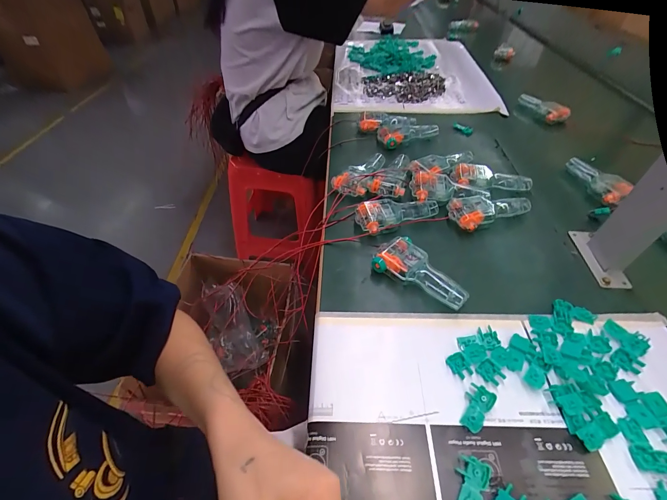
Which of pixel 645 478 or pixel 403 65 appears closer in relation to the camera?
pixel 645 478

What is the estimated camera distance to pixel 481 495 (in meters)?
0.262

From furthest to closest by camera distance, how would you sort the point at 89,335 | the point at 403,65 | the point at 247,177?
the point at 247,177, the point at 403,65, the point at 89,335

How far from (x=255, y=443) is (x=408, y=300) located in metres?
0.246

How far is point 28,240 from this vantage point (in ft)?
0.709

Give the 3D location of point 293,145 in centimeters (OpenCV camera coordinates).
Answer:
(-11.4, -29.6, 90.1)

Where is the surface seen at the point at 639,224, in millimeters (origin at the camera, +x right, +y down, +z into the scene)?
(360, -31, 374)

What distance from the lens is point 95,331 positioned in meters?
0.244

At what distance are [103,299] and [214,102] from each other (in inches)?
53.72

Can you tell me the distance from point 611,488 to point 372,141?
600mm

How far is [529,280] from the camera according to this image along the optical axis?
41.5cm

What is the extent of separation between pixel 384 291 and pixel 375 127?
0.409 metres

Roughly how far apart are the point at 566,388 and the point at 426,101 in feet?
2.283

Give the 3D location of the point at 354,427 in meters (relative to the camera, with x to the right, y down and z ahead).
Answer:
(0.020, 0.167, 0.301)

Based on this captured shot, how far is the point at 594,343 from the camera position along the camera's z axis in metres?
0.347

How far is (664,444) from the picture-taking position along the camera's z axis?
0.285 meters

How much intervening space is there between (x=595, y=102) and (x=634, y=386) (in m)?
1.190

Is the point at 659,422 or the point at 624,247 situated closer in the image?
the point at 659,422

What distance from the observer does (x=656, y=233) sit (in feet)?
1.215

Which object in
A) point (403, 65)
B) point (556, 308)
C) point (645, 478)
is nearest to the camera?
point (645, 478)

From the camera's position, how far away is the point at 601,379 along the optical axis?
0.321 m

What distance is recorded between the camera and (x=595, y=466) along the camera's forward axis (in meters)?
0.277

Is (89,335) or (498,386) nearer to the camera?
(89,335)
